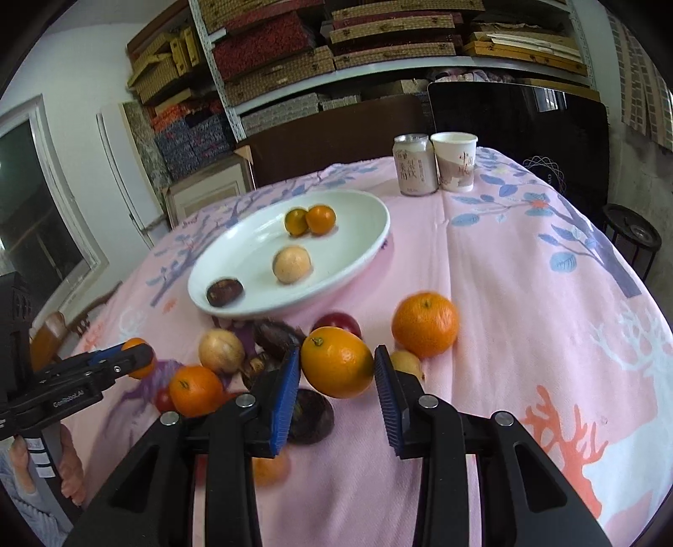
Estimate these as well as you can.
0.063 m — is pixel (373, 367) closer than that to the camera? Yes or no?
no
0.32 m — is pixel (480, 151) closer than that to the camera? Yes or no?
no
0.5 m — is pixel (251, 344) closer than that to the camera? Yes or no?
yes
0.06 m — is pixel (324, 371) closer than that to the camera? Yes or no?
no
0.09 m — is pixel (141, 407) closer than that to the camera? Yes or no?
no
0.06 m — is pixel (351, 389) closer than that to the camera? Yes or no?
no
